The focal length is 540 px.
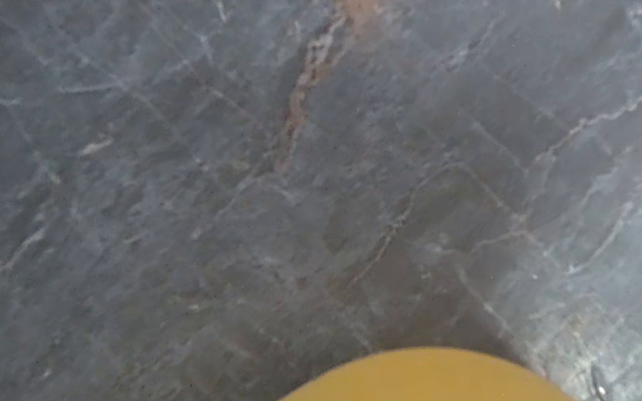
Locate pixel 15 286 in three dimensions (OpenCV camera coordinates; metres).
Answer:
(-0.051, 0.013, 0.098)

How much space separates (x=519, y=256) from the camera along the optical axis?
3.91 inches

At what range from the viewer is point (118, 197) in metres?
0.10

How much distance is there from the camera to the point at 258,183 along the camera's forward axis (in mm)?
98

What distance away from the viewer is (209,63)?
96 mm

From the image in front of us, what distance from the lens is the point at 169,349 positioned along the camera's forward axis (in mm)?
99

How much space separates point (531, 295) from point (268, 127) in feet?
0.19

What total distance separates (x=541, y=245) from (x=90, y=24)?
88 millimetres

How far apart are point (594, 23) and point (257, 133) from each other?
6.6 centimetres

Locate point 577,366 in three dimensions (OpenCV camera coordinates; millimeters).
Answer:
(50, 30, 101)

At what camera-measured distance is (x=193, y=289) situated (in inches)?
3.87

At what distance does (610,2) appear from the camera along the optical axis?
0.318ft

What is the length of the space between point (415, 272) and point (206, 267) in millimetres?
37

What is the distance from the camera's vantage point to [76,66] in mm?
96

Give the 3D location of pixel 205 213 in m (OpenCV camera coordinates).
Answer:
(-0.019, 0.002, 0.098)

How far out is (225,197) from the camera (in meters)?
0.10

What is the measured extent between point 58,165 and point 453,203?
69mm
